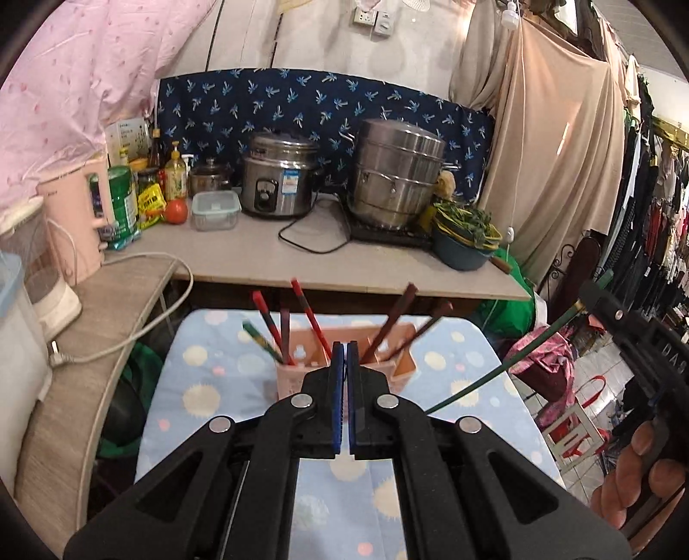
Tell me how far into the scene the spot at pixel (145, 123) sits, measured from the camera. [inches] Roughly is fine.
27 in

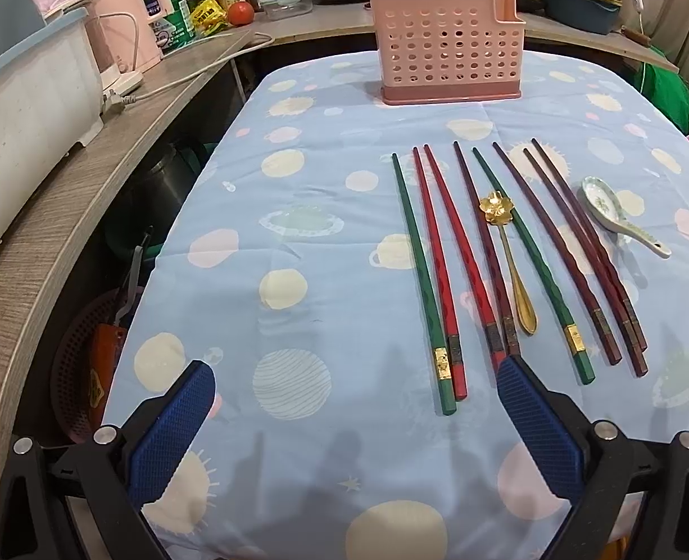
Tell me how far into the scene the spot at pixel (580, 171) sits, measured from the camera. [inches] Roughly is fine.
10 in

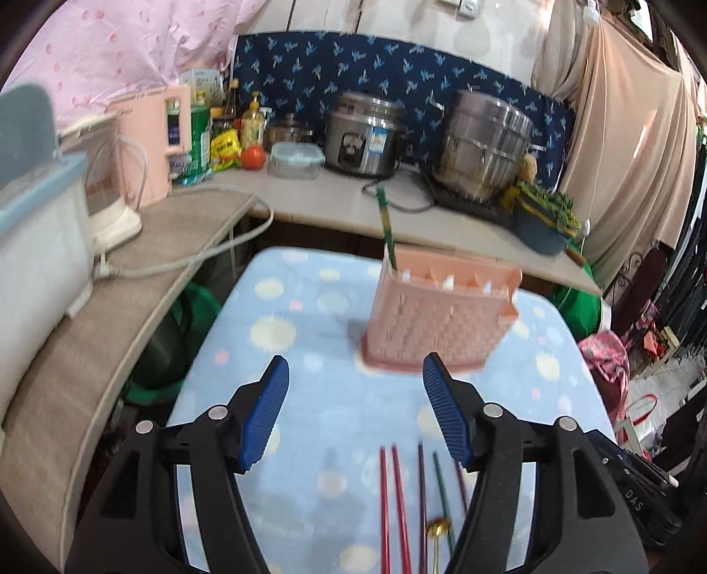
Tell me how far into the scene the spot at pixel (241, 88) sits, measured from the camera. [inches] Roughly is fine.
32 in

